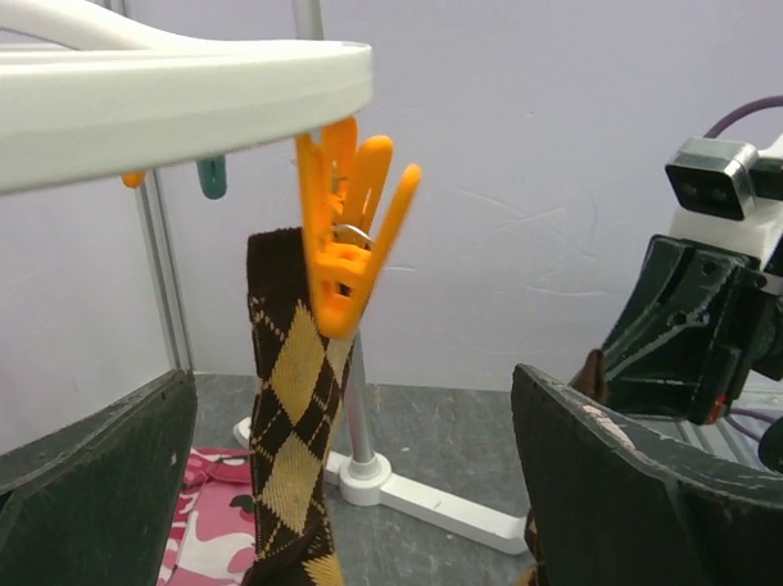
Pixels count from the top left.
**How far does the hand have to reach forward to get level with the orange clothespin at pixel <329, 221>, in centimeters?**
4.6

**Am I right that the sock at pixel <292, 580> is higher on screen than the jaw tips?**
no

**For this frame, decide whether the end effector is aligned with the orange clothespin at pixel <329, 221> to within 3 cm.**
yes

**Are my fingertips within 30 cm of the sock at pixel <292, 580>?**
yes

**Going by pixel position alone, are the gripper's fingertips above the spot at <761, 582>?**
yes

